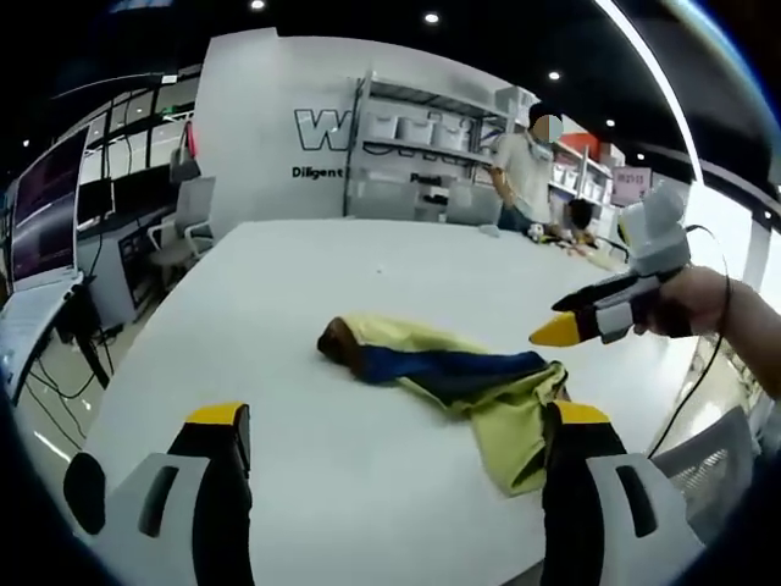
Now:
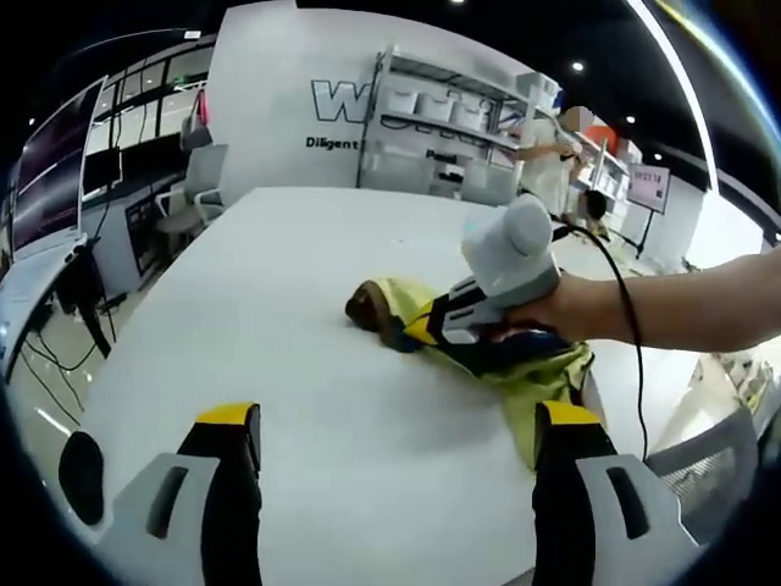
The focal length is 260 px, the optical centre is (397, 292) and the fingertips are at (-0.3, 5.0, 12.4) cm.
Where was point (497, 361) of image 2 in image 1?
[465, 388]
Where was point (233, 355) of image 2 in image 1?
[221, 387]
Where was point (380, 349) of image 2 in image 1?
[351, 382]
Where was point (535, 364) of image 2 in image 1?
[504, 387]
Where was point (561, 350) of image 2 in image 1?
[531, 371]
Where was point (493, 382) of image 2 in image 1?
[462, 409]
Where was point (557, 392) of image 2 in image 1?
[527, 413]
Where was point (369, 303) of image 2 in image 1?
[340, 338]
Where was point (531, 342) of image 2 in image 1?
[501, 365]
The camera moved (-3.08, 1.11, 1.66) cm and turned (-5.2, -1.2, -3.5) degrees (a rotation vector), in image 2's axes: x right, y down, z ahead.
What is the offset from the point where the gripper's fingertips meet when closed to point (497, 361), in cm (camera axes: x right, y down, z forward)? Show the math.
In image 1: (465, 388)
Lens distortion: too large to triangulate
Depth ≈ 24.7 cm
Right of the camera ≈ 10.3 cm
Down from the camera ≈ 7.2 cm
From the fingertips = (right, down, depth) − fingertips = (10.3, 7.2, 24.7) − (-0.3, 5.0, 12.4) = (10.6, 2.2, 12.3) cm
Would the fingertips close on that exact spot? no
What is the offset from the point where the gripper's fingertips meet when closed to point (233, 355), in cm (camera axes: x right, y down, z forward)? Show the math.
In image 1: (221, 387)
Lens distortion: too large to triangulate
Depth ≈ 23.3 cm
Right of the camera ≈ -17.6 cm
Down from the camera ≈ 6.8 cm
From the fingertips = (right, down, depth) − fingertips = (-17.6, 6.8, 23.3) − (-0.3, 5.0, 12.4) = (-17.3, 1.8, 10.9) cm
Would the fingertips close on that exact spot? no
